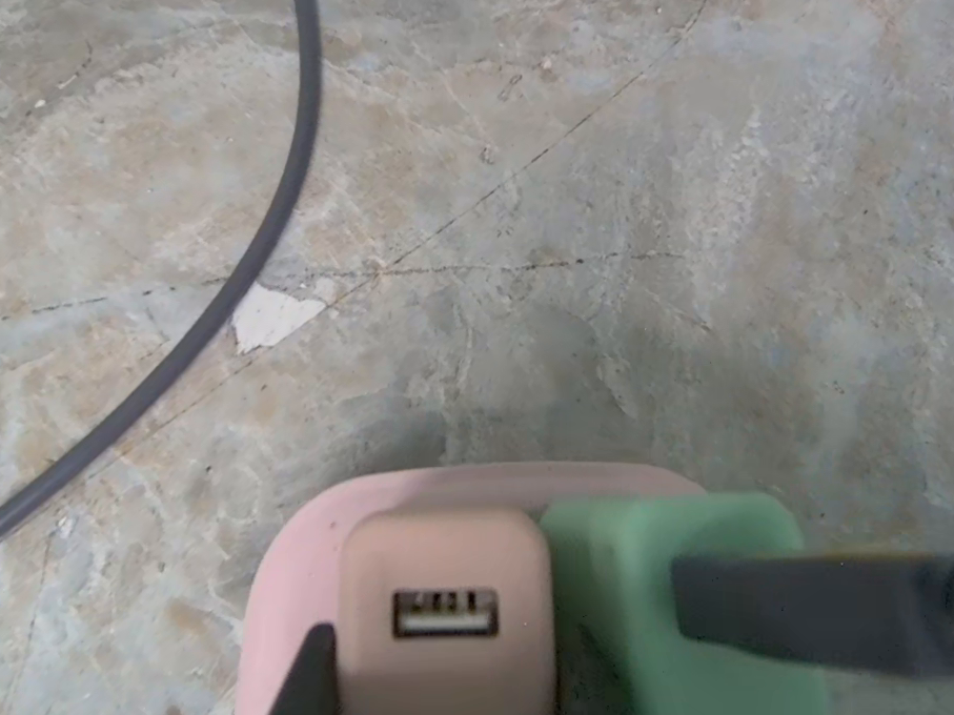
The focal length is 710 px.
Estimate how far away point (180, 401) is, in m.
0.16
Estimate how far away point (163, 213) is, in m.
0.18
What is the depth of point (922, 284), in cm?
19.7
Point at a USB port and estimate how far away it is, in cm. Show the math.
Position in the image: (430, 612)
Opposite edges: (392, 614), (497, 612)
Apparent size = √((497 − 392)² + (614 − 612)²) = 105 px
Physical size ≈ 1.3 cm
Depth = focal length × physical size / apparent size = 710 × 1.3 / 105 = 8.8 cm
